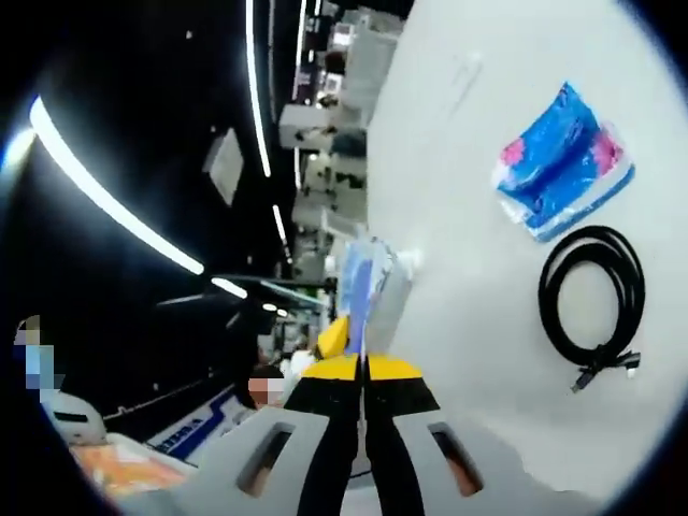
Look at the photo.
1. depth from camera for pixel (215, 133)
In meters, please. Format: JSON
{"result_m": 2.593}
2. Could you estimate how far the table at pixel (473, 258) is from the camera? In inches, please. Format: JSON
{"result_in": 10.6}
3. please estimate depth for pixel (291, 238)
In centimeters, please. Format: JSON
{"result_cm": 555.5}
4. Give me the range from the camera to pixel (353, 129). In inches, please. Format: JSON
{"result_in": 106.0}
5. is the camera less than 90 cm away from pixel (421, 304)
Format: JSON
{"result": true}
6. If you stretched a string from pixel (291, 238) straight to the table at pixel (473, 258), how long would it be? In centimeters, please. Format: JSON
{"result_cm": 557.8}
